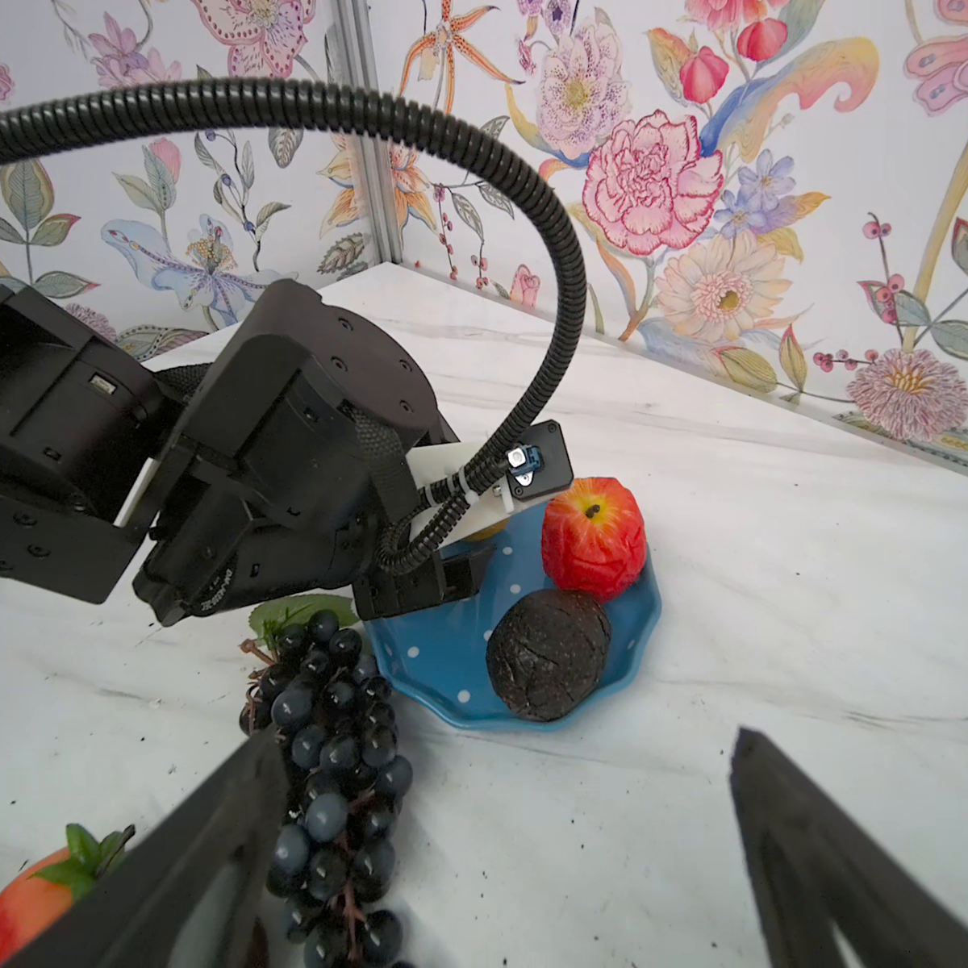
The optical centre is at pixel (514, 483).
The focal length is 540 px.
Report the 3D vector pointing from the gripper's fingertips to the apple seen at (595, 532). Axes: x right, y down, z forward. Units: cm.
5.3, -1.3, 22.7
